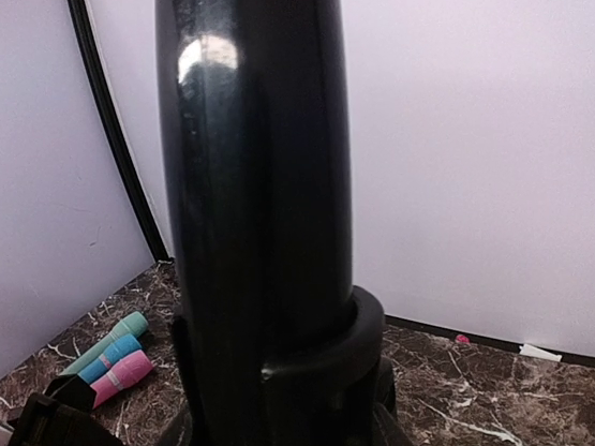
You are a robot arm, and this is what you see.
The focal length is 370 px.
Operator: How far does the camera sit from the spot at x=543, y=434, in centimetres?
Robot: Roughly 30.3 cm.
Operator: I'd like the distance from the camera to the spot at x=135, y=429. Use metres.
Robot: Somewhere near 0.421 m.
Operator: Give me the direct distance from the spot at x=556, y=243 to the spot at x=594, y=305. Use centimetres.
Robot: Roughly 10.7 cm.
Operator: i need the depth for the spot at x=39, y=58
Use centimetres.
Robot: Looks like 59.3 cm.
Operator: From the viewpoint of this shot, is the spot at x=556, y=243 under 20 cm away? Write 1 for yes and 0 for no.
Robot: 0
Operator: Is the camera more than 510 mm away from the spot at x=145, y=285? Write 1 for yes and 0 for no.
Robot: 1
